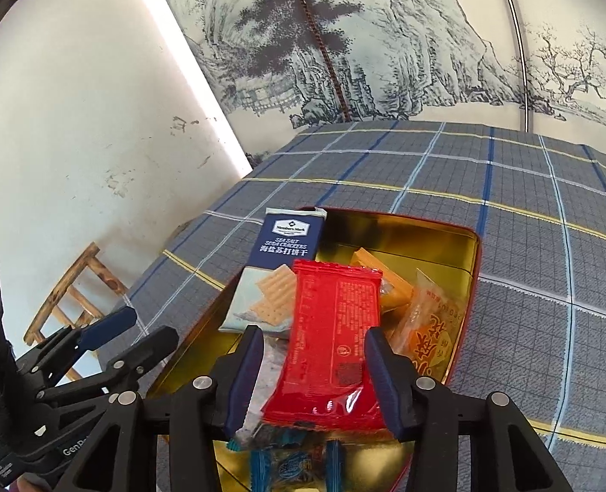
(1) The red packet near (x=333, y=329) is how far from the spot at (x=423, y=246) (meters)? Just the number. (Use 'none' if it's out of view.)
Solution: 0.119
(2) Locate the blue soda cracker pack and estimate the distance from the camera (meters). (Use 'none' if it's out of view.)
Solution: (x=286, y=248), 0.211 meters
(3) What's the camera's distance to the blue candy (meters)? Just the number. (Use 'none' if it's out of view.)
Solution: 0.108
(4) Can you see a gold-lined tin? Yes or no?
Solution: yes
